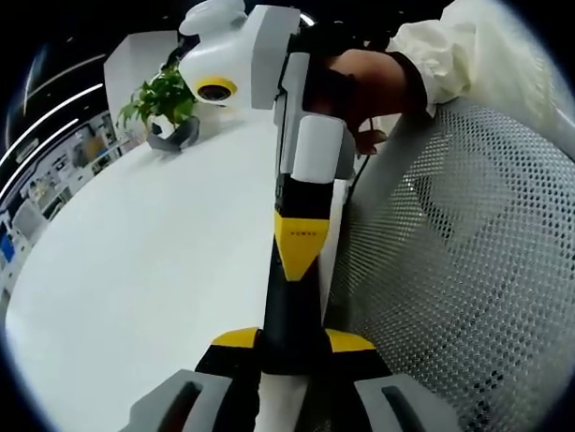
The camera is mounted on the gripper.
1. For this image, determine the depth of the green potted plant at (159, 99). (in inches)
17.8 inches.
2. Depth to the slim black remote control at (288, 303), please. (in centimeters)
11.6 centimeters from the camera.
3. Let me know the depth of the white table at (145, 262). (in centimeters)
Approximately 18.1 centimeters.
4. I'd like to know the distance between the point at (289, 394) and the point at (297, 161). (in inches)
It's about 5.3 inches.
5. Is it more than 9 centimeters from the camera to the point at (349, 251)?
yes
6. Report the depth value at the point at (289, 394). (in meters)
The depth is 0.086 meters.
